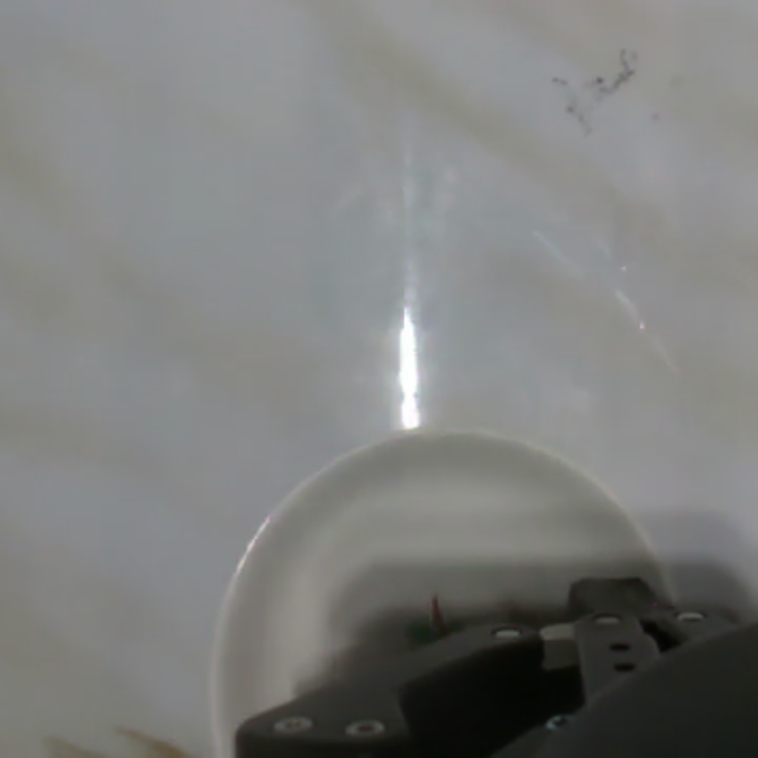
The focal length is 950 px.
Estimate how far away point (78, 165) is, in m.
0.230
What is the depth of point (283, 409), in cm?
22.6
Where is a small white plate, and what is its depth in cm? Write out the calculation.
Position in the image: (449, 514)
Endpoints: (218, 632), (596, 484)
Apparent span = √((596 - 218)² + (632 - 484)²) = 406 px
Physical span ≈ 9.4 cm
Depth = focal length · physical span / apparent span = 950 · 9.4 / 406 = 22.0 cm
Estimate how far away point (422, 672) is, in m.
0.121
